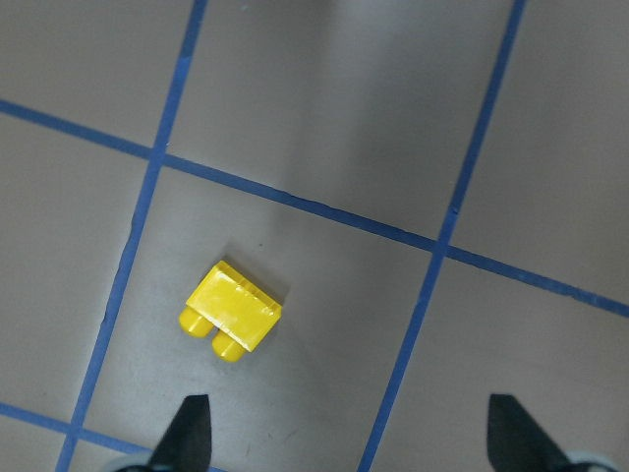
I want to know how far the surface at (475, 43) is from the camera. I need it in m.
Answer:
roughly 0.368 m
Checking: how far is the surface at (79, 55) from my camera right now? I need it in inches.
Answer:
roughly 13.9 in
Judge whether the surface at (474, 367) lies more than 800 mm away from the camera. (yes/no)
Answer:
no
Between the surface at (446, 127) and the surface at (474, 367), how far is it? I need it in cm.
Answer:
roughly 20.4 cm
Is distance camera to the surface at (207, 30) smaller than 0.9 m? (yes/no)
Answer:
yes
